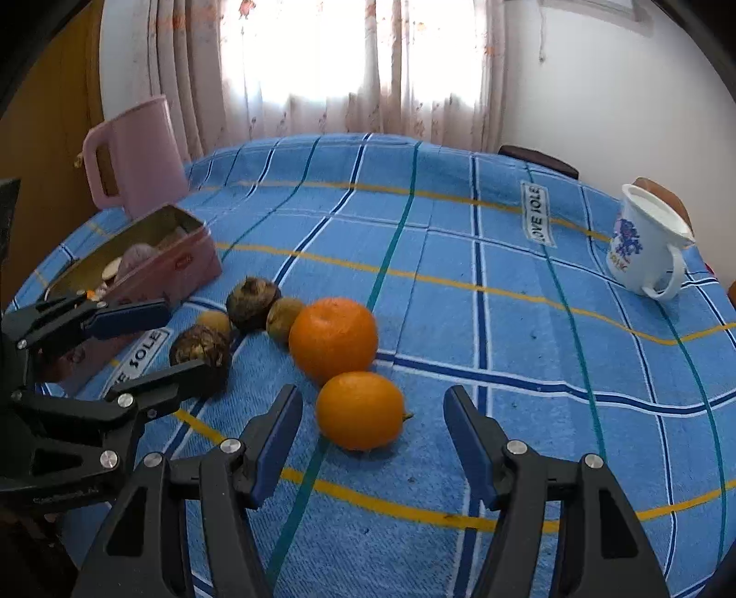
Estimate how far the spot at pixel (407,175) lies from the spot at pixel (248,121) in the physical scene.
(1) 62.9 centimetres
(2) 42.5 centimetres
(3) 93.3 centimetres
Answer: (3)
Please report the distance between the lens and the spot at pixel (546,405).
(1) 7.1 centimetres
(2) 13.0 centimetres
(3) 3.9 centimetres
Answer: (2)
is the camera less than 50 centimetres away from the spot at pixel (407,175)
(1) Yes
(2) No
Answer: (1)
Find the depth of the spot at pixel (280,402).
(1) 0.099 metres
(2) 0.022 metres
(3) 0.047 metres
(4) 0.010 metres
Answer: (1)
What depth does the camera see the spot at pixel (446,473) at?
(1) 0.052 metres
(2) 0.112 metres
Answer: (2)
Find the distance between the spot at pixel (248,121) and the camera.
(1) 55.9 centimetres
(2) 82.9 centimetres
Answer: (2)
